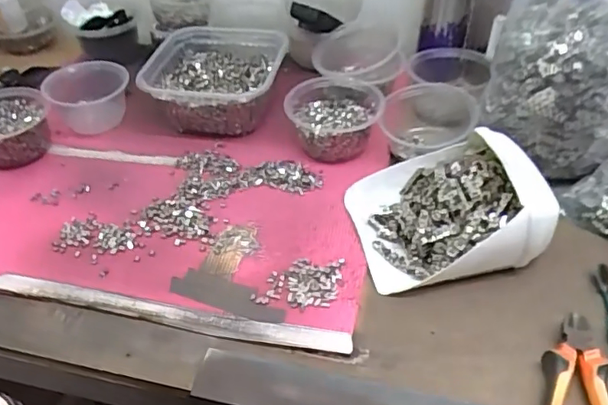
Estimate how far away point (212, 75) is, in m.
0.710
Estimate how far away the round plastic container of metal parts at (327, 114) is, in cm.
67.9
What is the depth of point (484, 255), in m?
0.525
